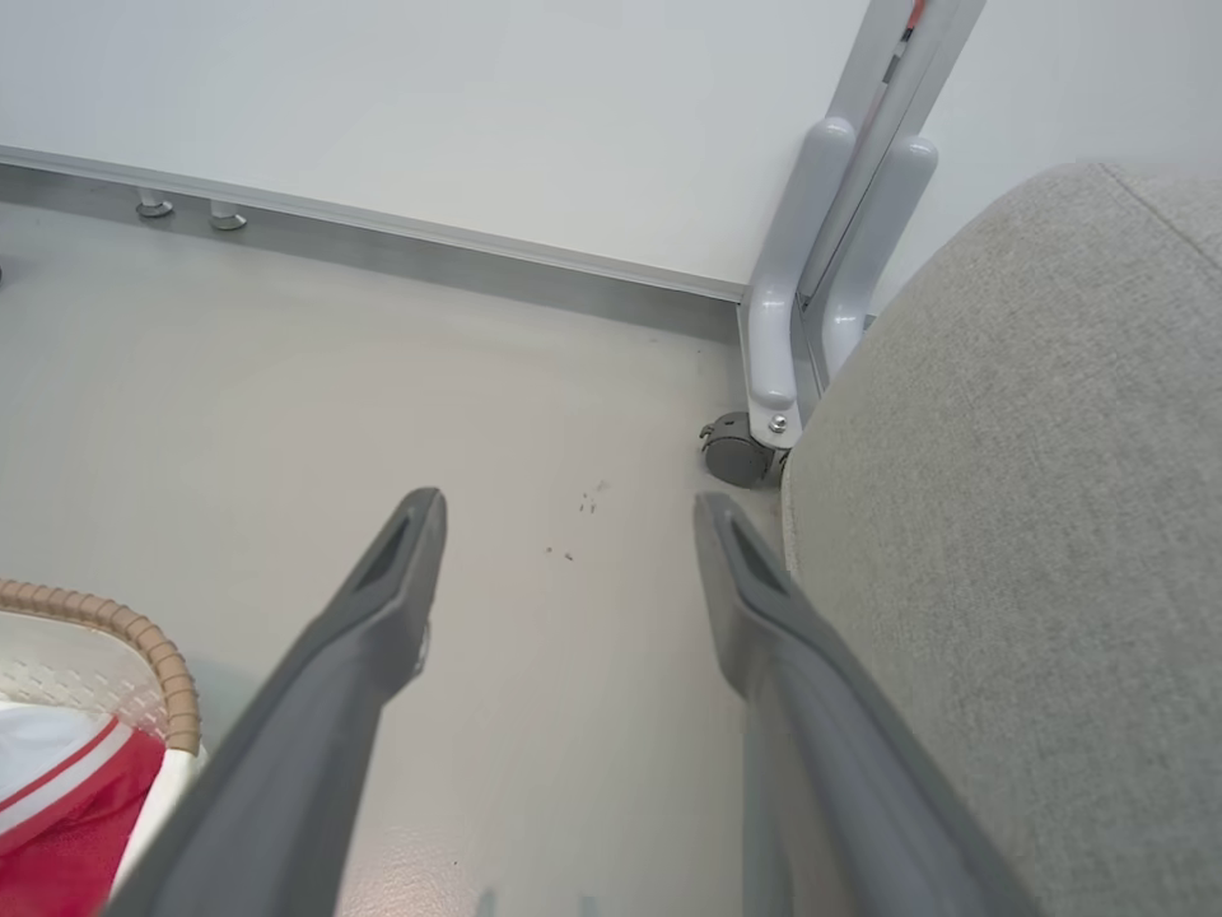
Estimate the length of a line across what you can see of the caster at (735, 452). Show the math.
Actual size ~ 6.0 cm
Opposite edges: (714, 423), (757, 482)
Apparent size = sqrt((757 - 714)**2 + (482 - 423)**2) = 73 px
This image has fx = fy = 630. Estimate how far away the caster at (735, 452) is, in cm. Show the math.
Depth = focal length * actual size / apparent size = 630 * 6.0 / 73 = 51.8 cm
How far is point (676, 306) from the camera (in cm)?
69.7
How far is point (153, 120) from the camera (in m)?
0.584
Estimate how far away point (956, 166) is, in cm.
49.6
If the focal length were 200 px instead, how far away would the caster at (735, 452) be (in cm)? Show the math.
Depth = focal length * actual size / apparent size = 200 * 6.0 / 73 = 16.4 cm
